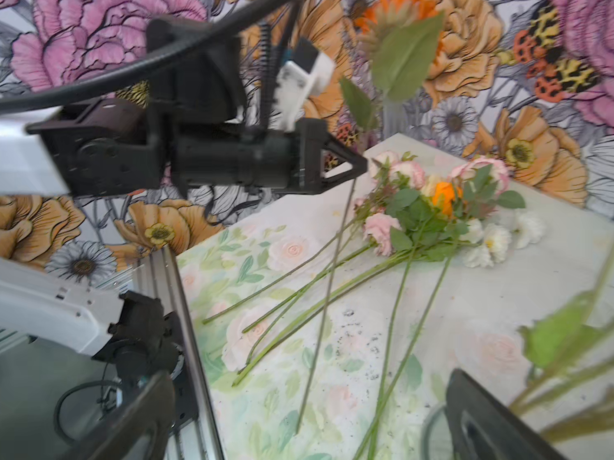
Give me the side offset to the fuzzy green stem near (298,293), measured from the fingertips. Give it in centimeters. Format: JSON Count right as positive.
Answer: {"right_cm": -1.4}
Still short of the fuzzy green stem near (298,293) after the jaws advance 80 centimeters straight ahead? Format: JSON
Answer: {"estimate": false}
